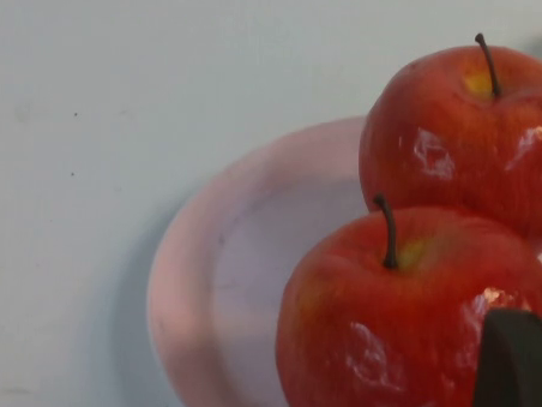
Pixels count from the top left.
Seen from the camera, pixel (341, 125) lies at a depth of 33.0 centimeters.
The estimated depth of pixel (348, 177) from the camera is 32.7 centimeters.
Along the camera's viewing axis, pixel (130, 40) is 43.0 centimeters out.
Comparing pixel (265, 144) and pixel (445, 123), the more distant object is pixel (265, 144).
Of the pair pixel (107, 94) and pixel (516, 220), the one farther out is pixel (107, 94).
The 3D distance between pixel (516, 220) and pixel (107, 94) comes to 24.1 centimeters.
